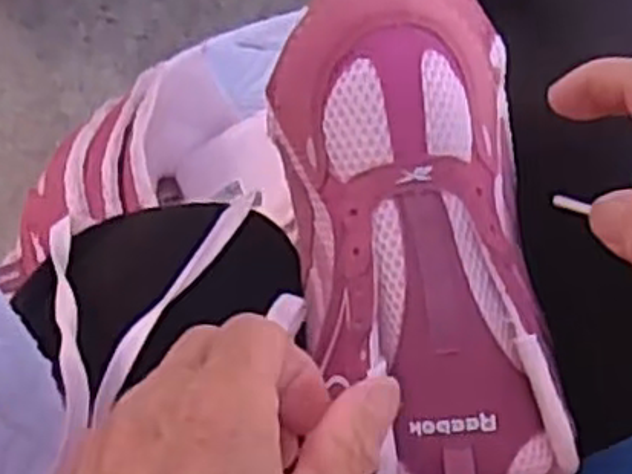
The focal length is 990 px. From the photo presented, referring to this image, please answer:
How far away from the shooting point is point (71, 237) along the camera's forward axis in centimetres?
41.5

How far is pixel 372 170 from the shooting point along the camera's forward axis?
351 millimetres

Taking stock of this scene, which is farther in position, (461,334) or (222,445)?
(461,334)

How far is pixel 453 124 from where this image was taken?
1.179 ft

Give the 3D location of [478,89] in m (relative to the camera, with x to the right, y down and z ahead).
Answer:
(0.061, -0.056, 0.372)

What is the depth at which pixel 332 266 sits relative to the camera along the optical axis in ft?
1.213

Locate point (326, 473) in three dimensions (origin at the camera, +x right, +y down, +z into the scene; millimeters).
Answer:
(3, 64, 268)

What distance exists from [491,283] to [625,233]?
2.59 inches

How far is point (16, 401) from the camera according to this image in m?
0.338

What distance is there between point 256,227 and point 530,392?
0.148 m

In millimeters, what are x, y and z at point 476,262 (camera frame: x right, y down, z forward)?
(57, 9, 348)

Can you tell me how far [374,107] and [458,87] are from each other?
35mm

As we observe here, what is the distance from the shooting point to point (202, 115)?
55.9cm

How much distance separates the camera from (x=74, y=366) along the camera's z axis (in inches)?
13.79

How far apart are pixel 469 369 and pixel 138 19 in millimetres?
529

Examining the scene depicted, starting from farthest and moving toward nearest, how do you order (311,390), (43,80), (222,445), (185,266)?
(43,80) > (185,266) > (311,390) > (222,445)

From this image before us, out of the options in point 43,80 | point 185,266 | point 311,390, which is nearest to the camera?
point 311,390

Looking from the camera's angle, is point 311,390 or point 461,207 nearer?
point 311,390

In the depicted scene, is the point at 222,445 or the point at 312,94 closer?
the point at 222,445

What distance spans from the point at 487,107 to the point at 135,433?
192 mm

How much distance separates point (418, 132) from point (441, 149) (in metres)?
0.012

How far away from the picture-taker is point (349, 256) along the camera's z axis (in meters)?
0.353

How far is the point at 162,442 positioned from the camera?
253 mm
